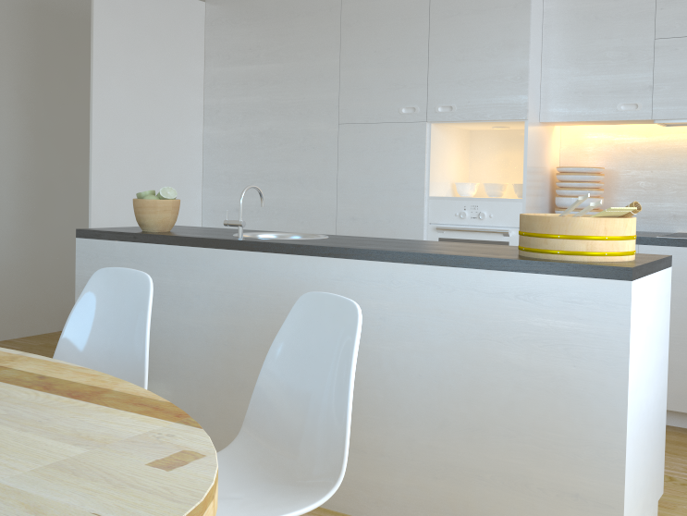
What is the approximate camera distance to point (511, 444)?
2.61 m

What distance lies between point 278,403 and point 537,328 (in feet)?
2.95

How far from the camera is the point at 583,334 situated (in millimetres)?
2469

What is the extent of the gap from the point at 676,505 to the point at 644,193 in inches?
80.4

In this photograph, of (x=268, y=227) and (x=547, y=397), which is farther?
(x=268, y=227)

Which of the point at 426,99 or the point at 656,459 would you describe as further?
the point at 426,99

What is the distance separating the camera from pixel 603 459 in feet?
8.08

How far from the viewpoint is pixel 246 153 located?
539cm

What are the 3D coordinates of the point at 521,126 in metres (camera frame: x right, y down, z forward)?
(1.03, -0.77, 4.73)

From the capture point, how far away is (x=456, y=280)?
2.68m

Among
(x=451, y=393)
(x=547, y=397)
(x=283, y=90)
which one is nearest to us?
(x=547, y=397)

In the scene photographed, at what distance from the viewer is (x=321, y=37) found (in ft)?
16.5

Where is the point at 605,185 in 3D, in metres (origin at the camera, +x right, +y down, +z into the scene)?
(1.52, -0.42, 4.74)

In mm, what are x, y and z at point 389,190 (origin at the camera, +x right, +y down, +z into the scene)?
(274, -404, 4834)

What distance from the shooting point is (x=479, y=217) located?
180 inches

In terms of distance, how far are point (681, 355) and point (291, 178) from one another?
2.51 metres

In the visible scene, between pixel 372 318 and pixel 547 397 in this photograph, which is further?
pixel 372 318

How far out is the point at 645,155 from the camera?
461 centimetres

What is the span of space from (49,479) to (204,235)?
223 cm

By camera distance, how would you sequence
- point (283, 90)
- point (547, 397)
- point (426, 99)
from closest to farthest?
point (547, 397) → point (426, 99) → point (283, 90)

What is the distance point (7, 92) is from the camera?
19.0ft

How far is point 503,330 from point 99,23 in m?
3.32

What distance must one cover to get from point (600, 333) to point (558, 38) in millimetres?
2492
